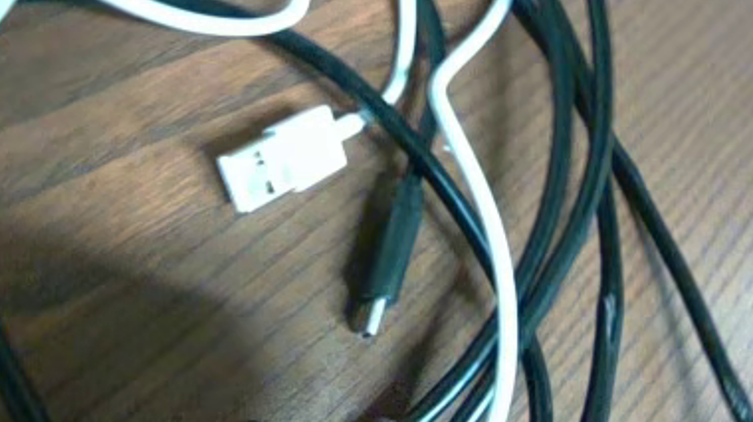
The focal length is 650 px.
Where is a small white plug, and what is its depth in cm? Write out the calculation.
Position in the image: (294, 159)
Endpoints: (271, 127), (302, 189)
Size in pixels = √((302 − 271)² + (189 − 127)²) = 69 px
Actual size ≈ 1.5 cm
Distance from the camera = focal length × actual size ÷ size in pixels = 650 × 1.5 ÷ 69 = 14.1 cm
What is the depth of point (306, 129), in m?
0.14
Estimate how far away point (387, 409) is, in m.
0.13
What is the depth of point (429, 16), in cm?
16.1
